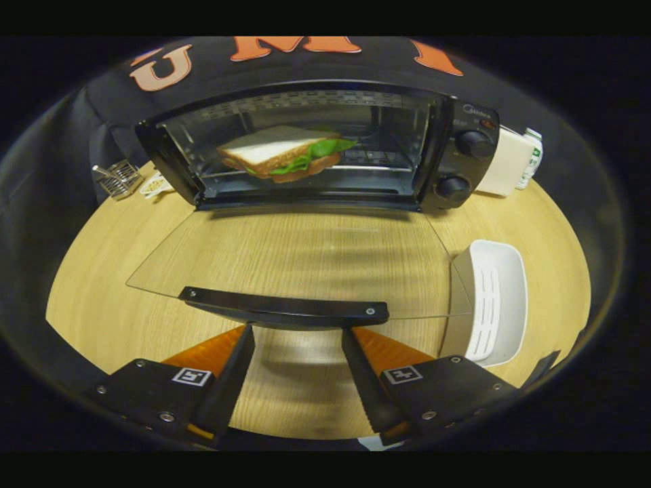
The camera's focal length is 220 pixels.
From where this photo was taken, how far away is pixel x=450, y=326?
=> 18.0 centimeters
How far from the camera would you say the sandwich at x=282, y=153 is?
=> 22.0 centimeters
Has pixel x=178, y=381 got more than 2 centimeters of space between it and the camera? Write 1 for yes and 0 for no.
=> 1
